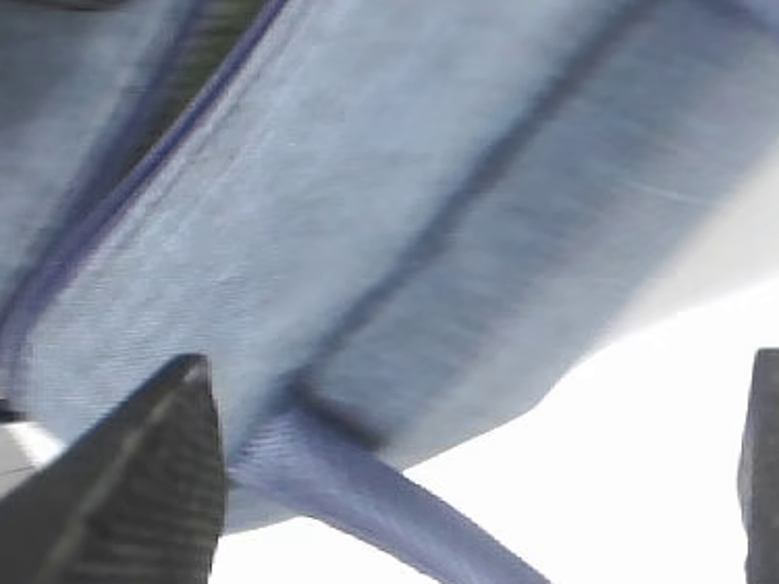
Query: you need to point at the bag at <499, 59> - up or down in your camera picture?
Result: That's a move up.
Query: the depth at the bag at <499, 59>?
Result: Close to 154 mm.
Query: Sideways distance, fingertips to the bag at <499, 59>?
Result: 5 mm right.
